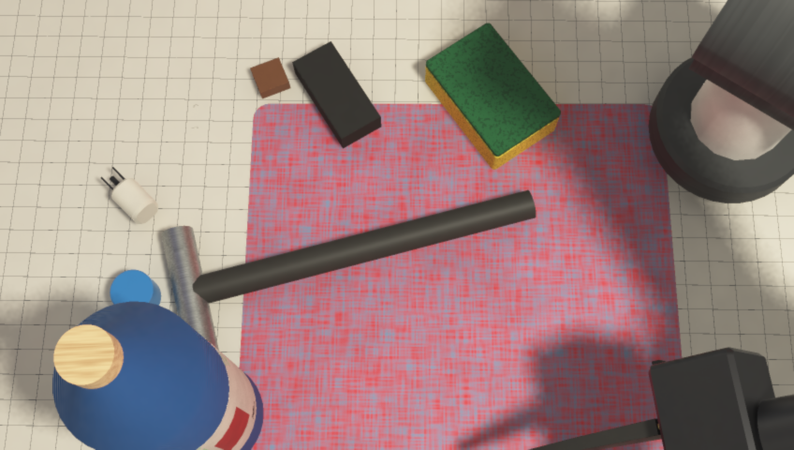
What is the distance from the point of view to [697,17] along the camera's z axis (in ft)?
2.836

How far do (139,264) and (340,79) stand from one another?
0.235 meters

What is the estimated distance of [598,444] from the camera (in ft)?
1.964

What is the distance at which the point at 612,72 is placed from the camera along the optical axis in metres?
0.849

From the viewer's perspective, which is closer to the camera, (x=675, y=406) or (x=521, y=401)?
(x=675, y=406)

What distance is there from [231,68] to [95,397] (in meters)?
0.433

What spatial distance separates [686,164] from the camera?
0.785m

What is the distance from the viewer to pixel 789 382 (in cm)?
76.7

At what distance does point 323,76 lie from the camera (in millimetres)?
823

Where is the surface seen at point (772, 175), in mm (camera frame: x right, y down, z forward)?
(313, -41, 781)

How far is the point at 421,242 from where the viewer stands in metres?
0.783

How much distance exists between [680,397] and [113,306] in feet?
1.104

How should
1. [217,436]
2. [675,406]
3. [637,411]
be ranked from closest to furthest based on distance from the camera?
[675,406]
[217,436]
[637,411]

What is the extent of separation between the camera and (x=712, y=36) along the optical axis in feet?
1.475

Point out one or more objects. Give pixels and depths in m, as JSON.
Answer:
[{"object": "block", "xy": [270, 78], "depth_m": 0.836}, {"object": "sponge", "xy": [492, 96], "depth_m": 0.801}]

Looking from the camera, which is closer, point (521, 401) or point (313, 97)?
point (521, 401)

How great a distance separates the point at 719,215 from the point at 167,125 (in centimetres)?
49.1

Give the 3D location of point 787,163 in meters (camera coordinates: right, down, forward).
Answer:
(0.327, -0.051, 0.784)
